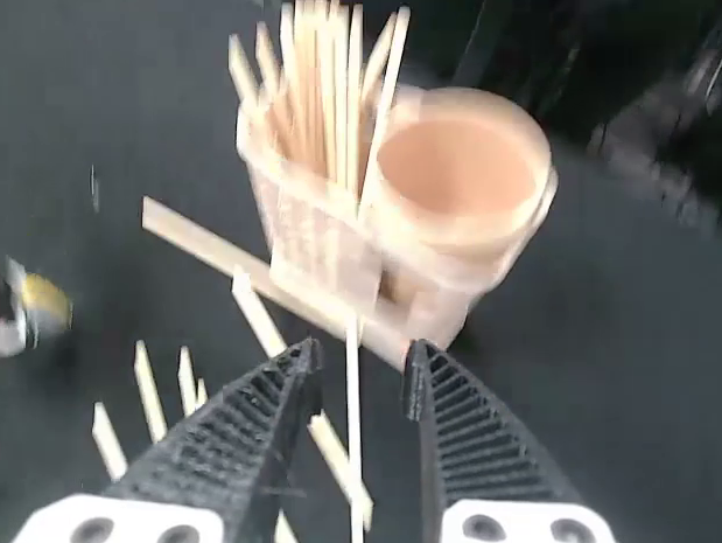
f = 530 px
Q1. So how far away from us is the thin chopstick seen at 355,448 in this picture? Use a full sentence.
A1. The camera is separated from the thin chopstick seen at 355,448 by 346 mm.

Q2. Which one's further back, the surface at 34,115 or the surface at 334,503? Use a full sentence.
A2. Out of the surface at 34,115 and the surface at 334,503, the one further from the camera is the surface at 34,115.

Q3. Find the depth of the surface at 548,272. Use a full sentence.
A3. From where the picture was taken, the surface at 548,272 is about 397 mm away.

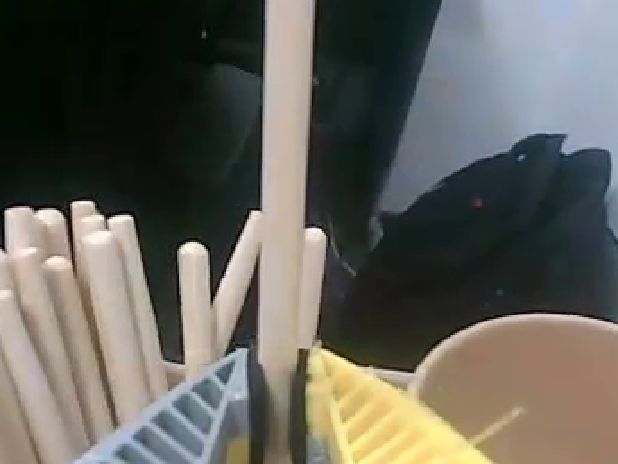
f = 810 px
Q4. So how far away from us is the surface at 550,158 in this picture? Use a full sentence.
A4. The camera is separated from the surface at 550,158 by 953 mm.

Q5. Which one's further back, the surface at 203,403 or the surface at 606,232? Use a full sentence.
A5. Out of the surface at 203,403 and the surface at 606,232, the one further from the camera is the surface at 606,232.

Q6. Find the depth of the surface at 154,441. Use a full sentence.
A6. From where the picture was taken, the surface at 154,441 is about 103 mm away.

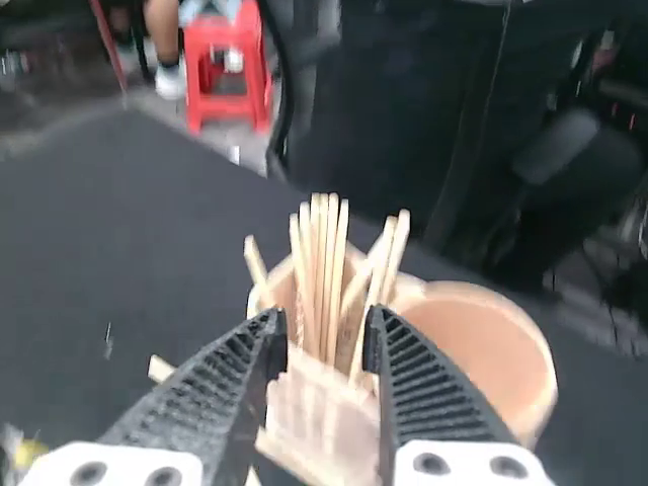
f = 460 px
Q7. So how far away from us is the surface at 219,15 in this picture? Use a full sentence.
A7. The camera is separated from the surface at 219,15 by 1491 mm.

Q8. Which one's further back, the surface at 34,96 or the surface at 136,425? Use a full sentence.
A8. Out of the surface at 34,96 and the surface at 136,425, the one further from the camera is the surface at 34,96.

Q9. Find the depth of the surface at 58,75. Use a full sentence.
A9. From where the picture was taken, the surface at 58,75 is about 1837 mm away.

